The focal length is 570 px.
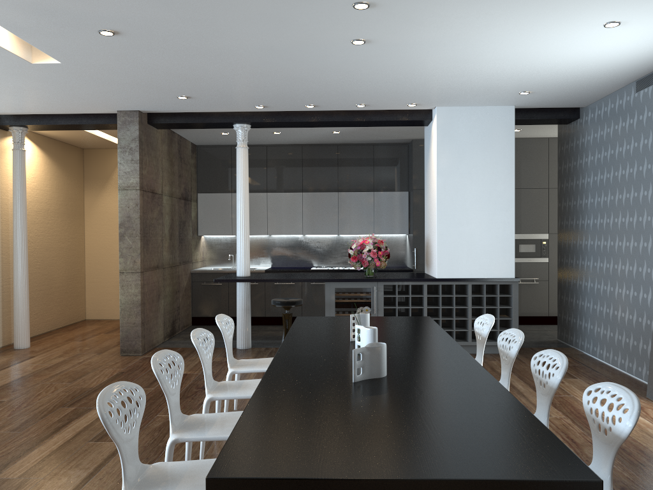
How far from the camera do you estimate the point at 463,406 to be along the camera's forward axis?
7.93ft

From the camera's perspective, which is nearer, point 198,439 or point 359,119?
point 198,439

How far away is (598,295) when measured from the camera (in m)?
6.53

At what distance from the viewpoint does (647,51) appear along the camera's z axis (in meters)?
4.78

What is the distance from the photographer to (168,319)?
26.2 ft

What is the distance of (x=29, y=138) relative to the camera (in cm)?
816

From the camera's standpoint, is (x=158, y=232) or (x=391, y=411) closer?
(x=391, y=411)

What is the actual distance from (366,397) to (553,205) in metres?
7.41

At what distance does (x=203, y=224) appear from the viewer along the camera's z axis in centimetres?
958

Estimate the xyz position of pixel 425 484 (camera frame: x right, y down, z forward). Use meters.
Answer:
(0.30, 0.72, 1.71)

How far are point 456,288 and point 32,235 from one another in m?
6.06

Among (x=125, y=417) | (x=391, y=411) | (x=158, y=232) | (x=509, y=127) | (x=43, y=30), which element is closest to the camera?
(x=391, y=411)

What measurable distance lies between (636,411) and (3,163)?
7889 mm

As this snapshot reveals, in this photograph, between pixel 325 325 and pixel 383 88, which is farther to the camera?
pixel 383 88

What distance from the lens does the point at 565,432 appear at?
4.17 meters

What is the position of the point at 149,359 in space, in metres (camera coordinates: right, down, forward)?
(-2.10, 1.36, 6.72)

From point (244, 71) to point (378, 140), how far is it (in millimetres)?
4265

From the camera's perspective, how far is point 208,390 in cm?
373

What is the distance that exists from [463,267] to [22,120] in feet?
19.2

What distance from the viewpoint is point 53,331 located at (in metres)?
8.76

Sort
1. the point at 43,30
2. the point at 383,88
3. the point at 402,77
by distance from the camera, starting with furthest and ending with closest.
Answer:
the point at 383,88 → the point at 402,77 → the point at 43,30

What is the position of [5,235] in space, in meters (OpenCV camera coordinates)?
(-4.30, -0.13, 7.58)

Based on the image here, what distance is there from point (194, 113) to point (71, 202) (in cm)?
355
